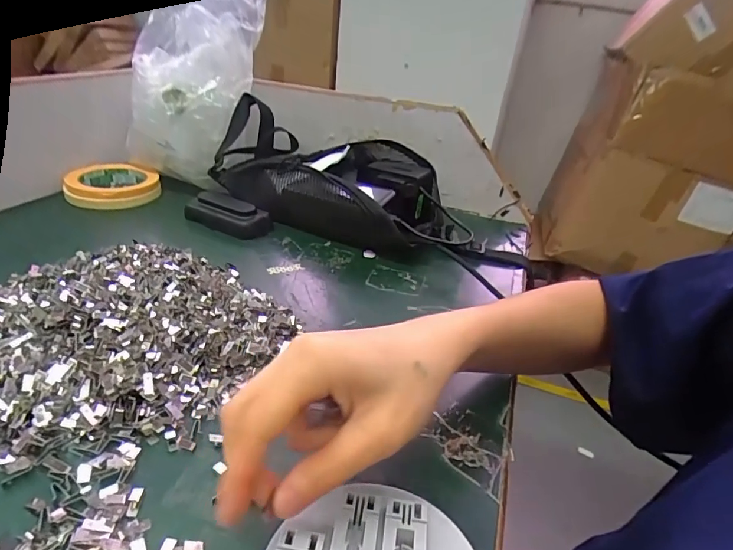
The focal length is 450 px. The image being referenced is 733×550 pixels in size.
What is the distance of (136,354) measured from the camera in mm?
307

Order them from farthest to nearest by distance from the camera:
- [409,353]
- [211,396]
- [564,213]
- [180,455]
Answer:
[564,213], [211,396], [180,455], [409,353]

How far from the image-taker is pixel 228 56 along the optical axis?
0.560 m

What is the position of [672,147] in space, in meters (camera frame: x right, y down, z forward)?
(0.816, -0.339, 1.188)

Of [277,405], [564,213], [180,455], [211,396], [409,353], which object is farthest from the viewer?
[564,213]

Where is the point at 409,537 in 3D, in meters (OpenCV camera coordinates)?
(0.021, 0.128, 0.217)

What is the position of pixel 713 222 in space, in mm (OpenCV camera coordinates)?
(968, -147, 1244)

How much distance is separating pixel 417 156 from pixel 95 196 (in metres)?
0.398

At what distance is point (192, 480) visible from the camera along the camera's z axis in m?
0.254

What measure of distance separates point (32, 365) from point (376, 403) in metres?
0.244

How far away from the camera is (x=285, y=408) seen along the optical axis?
0.636 ft

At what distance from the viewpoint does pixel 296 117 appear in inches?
25.08

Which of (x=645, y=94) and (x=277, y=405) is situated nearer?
(x=277, y=405)

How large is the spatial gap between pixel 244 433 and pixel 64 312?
0.224 meters

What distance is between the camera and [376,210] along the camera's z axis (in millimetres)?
476

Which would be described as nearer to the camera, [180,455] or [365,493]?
[365,493]

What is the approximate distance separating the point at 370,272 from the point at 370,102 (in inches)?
10.89

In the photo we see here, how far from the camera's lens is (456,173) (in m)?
0.605

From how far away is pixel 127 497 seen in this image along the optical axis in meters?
0.237

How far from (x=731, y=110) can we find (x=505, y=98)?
82.7cm

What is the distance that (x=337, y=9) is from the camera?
4.107 feet

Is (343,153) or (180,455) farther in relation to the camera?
(343,153)

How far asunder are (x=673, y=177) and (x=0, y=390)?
4.728 ft
